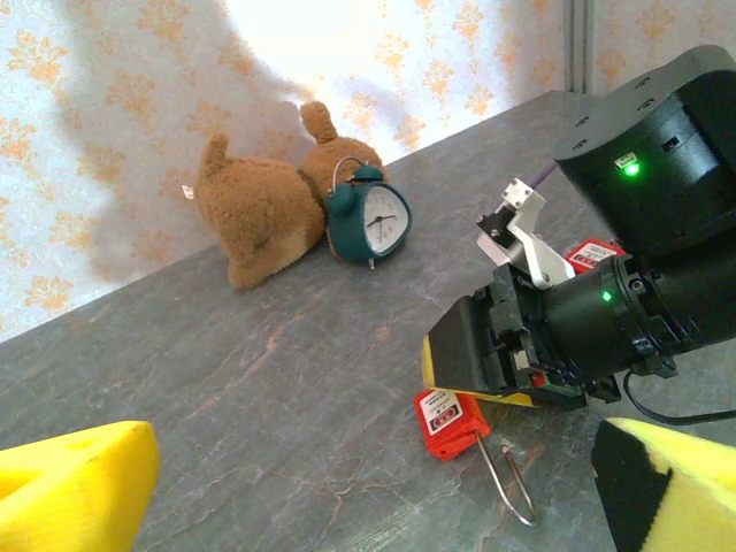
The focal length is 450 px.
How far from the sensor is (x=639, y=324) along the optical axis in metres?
0.210

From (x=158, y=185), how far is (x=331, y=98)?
0.891ft

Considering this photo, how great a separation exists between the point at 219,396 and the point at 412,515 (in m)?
0.209

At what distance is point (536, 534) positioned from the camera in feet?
0.825

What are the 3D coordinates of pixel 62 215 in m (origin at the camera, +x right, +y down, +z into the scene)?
(-0.378, -0.077, 0.565)

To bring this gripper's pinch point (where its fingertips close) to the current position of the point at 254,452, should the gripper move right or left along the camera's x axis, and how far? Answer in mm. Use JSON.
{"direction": "left", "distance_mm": 84}

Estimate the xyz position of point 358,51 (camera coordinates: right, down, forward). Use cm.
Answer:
(-0.6, -32.3, 64.3)

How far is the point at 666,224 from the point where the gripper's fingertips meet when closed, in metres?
0.159

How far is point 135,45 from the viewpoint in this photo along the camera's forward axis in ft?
1.726

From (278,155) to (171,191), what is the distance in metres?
0.156

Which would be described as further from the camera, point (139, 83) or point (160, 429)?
point (139, 83)

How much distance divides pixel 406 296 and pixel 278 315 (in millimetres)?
137

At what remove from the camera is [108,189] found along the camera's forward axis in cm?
57.6

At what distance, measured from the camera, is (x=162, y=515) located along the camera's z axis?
321mm

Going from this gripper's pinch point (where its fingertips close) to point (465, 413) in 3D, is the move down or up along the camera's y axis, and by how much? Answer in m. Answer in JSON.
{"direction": "down", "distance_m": 0.053}

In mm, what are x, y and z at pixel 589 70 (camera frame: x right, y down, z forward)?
(403, -366, 795)

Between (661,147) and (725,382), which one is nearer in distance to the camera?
(661,147)

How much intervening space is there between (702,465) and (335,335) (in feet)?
1.218

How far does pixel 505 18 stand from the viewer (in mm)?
724

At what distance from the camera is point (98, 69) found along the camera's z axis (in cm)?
52.0

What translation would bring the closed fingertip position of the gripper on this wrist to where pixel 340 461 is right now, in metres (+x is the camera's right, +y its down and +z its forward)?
(-0.016, 0.096, 0.227)

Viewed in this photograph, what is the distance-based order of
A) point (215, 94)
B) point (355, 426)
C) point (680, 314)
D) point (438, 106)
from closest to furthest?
point (680, 314) < point (355, 426) < point (215, 94) < point (438, 106)

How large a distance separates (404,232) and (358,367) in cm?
18.7

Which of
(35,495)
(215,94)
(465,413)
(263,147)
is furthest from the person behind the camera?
(263,147)

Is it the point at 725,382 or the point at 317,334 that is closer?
the point at 725,382

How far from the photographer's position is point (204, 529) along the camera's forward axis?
305 millimetres

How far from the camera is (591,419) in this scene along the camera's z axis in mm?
297
